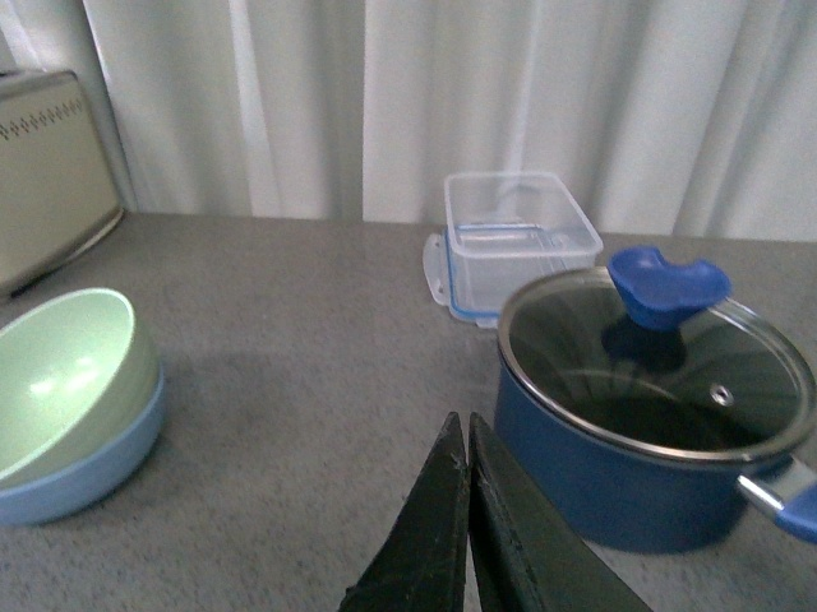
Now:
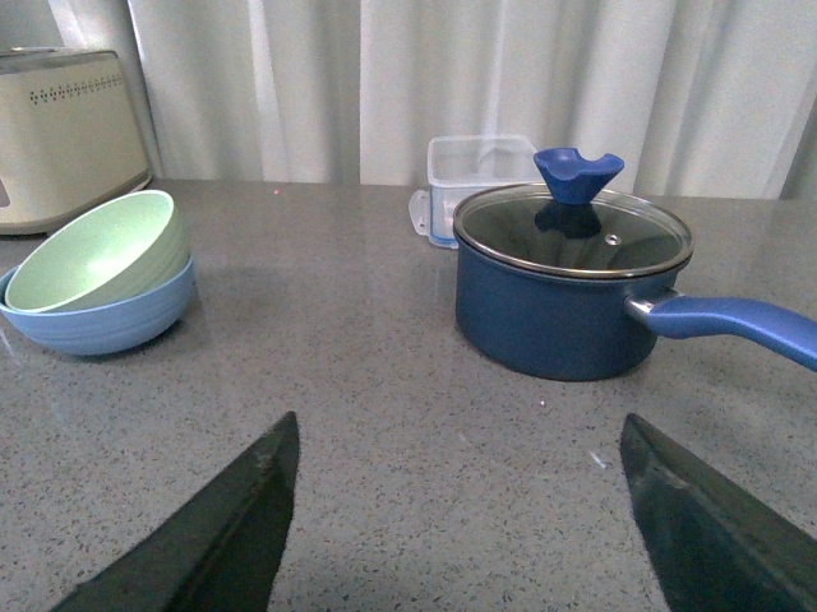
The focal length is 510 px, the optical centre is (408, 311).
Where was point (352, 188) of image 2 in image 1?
[355, 227]
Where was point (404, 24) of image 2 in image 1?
[416, 43]
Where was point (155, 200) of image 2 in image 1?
[112, 306]
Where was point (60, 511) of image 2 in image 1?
out of view
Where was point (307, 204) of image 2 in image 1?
[302, 251]
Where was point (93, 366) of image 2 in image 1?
[34, 532]
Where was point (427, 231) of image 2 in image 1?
[446, 299]
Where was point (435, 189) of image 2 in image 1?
[456, 254]
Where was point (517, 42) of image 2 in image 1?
[549, 66]
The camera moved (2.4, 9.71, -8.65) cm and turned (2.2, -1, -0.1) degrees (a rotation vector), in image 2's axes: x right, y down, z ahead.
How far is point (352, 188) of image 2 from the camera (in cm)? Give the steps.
Match in image 1: (355, 227)
Lens distortion: small
Corrected for the turn = (355, 227) rotated by (-2.2, 1, 0.1) degrees = (364, 247)
Disparity in y = 247 - 188 = 59 px
Pixels from centre = 247 - 311 = -64 px
Depth = (focal length * move down - pixels from centre * move ahead) / disparity = (510 * 9.71 - (-64) * (-8.65)) / 59 = (4952.1 - 553.6) / 59 = 4398.5 / 59 = 74.6 cm
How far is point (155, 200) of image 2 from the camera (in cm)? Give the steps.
Match in image 1: (112, 306)
Lens distortion: small
Corrected for the turn = (112, 306) rotated by (-2.2, 1, 0.1) degrees = (124, 325)
Disparity in y = 325 - 200 = 125 px
Pixels from centre = 325 - 311 = 14 px
Depth = (focal length * move down - pixels from centre * move ahead) / disparity = (510 * 9.71 - 14 * (-8.65)) / 125 = (4952.1 - (-121.1)) / 125 = 5073.2 / 125 = 40.6 cm
